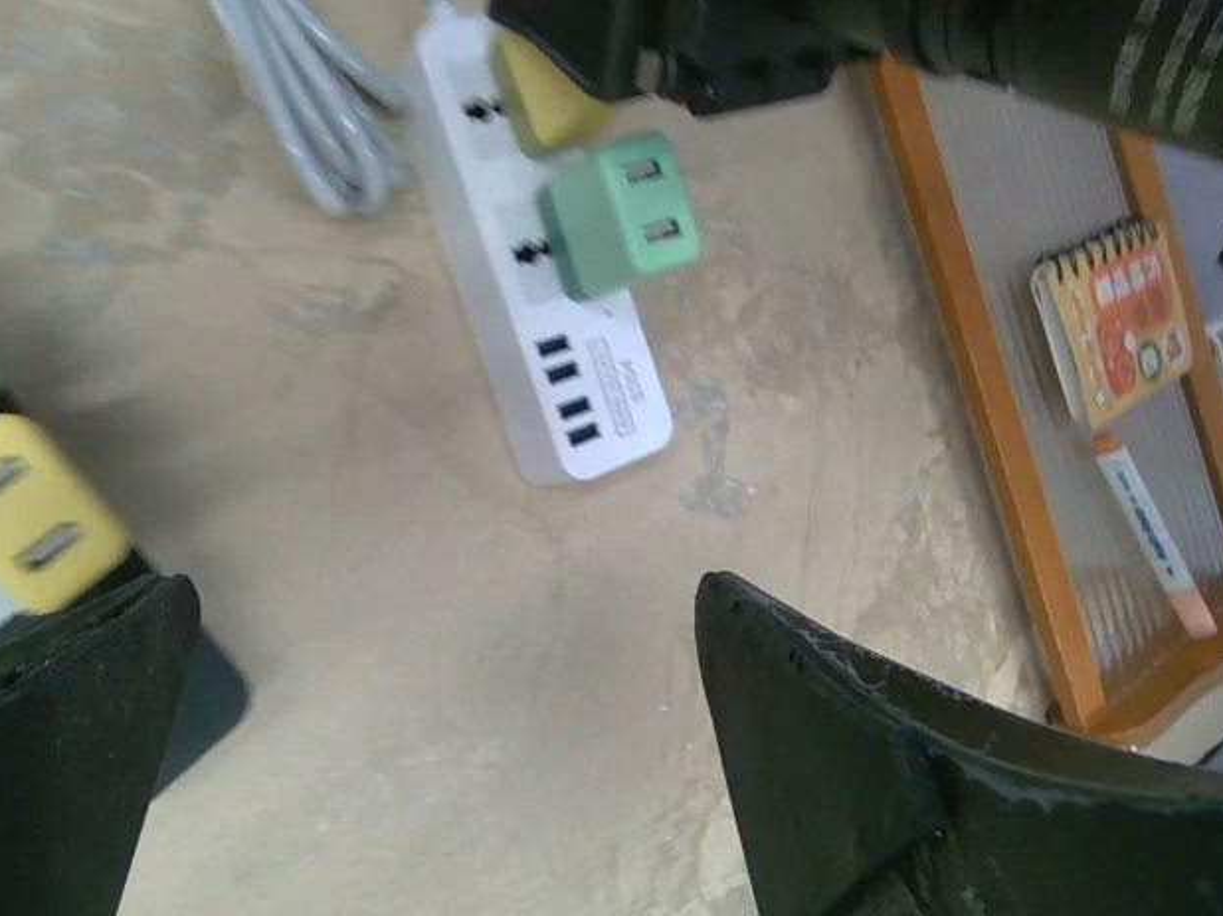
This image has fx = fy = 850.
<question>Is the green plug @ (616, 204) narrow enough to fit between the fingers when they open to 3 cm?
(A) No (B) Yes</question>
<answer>(A)</answer>
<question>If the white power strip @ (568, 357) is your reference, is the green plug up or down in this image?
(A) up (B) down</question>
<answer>(A)</answer>
